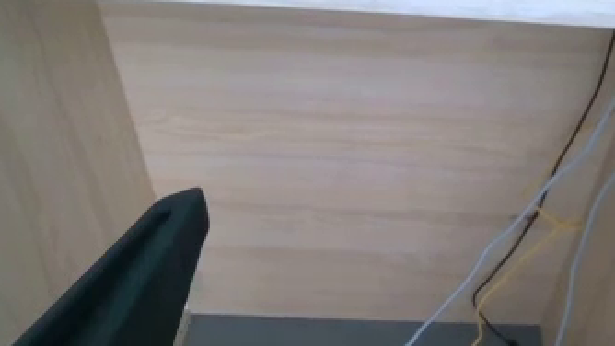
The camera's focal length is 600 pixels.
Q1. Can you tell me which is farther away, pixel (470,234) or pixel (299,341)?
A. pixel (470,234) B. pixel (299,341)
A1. B. pixel (299,341)

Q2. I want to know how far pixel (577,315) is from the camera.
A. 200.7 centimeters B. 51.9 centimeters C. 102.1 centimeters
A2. C. 102.1 centimeters

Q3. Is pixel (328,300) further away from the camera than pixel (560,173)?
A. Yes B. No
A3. A. Yes

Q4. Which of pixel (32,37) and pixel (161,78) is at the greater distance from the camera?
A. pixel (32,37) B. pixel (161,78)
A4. B. pixel (161,78)

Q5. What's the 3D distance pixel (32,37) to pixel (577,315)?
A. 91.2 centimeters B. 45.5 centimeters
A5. A. 91.2 centimeters

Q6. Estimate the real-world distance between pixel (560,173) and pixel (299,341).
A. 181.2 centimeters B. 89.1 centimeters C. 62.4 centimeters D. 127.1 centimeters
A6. C. 62.4 centimeters

